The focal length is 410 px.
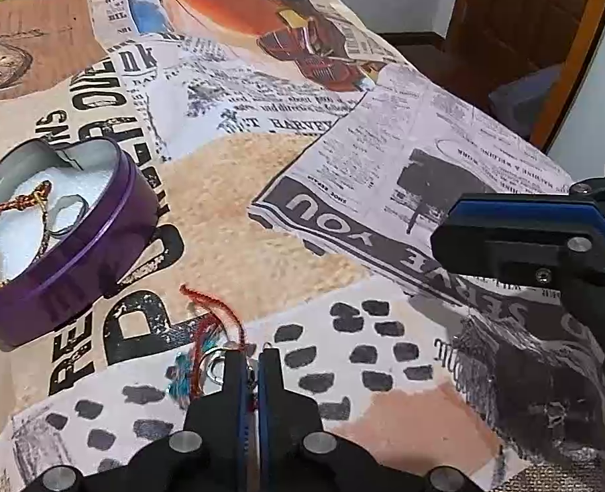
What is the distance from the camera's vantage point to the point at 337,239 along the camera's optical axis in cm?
17.6

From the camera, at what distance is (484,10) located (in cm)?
161.0

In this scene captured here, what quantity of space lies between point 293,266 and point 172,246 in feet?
0.16

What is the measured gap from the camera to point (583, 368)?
128 mm

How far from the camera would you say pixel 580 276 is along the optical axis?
83 millimetres

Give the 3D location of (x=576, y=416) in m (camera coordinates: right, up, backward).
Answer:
(0.100, -0.058, -0.112)

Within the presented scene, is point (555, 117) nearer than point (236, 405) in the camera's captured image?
No

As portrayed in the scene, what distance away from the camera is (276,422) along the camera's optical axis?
0.09 metres

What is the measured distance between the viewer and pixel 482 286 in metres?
0.18

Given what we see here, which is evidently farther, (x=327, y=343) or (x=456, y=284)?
(x=456, y=284)

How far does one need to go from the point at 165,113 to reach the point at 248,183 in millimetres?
115

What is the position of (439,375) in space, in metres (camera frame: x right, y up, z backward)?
(0.049, -0.045, -0.134)

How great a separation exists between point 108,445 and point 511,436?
13.1 cm

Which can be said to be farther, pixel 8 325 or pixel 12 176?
pixel 12 176

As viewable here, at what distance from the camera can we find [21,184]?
16.9 cm

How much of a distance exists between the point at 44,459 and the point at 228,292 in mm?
90

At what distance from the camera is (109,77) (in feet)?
0.94

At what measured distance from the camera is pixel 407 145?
0.27 metres

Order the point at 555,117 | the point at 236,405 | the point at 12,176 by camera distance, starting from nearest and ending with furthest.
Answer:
the point at 236,405, the point at 12,176, the point at 555,117

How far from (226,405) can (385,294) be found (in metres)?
0.09

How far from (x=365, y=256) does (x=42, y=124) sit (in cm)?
22.2

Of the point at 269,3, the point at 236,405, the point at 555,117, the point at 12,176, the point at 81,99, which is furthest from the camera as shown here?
the point at 555,117

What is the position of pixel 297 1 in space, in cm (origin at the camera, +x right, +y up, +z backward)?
(0.3, 36.6, -53.4)
